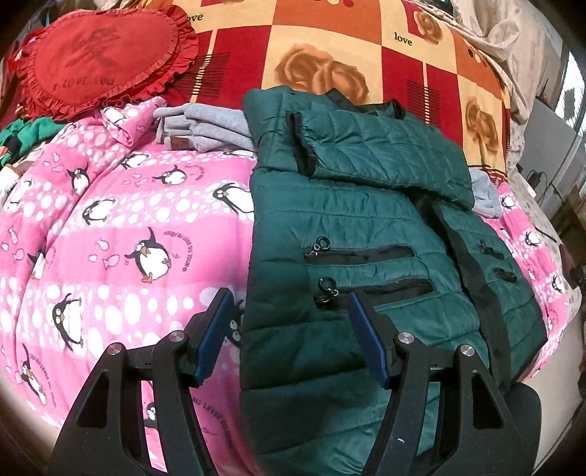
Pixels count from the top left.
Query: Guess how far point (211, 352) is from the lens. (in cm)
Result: 7.7 cm
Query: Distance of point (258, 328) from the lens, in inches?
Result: 5.5 in
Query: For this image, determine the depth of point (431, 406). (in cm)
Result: 10.3 cm
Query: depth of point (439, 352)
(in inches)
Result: 2.6 in
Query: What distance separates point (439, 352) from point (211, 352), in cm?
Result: 9.0 cm
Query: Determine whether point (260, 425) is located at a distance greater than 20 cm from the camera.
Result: no
